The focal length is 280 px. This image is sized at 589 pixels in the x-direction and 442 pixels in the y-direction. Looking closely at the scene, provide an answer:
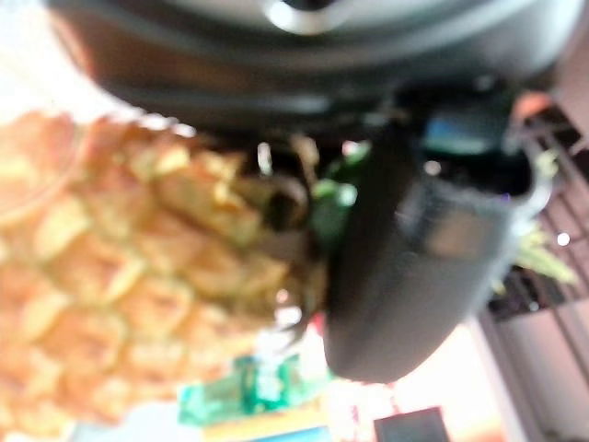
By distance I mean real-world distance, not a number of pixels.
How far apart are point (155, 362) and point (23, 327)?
30 millimetres

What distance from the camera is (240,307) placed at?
0.076 m

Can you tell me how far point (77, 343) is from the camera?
0.066 metres

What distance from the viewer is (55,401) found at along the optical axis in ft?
0.224

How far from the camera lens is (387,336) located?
0.064 m

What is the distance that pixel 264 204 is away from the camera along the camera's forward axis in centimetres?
7.6

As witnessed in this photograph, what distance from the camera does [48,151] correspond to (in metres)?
0.071

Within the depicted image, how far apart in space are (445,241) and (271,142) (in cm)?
5.0

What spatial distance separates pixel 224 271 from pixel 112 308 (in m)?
0.028

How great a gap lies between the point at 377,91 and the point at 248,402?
40.7cm

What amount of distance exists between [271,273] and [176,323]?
28 millimetres

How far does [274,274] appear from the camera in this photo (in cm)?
7.6

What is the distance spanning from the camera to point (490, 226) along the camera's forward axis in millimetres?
46

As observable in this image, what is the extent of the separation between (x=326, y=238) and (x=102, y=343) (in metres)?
0.062

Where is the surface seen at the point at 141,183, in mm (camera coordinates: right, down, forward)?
(-44, -13, 73)

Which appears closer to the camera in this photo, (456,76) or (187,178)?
(456,76)

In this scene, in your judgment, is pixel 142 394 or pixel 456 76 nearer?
pixel 456 76

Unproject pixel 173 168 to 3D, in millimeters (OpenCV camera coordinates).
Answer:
(-36, -17, 73)

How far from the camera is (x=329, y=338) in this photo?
0.074 metres

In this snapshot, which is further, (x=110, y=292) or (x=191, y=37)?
(x=110, y=292)

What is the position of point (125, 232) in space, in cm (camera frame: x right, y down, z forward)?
(-4.6, 0.0, 7.0)
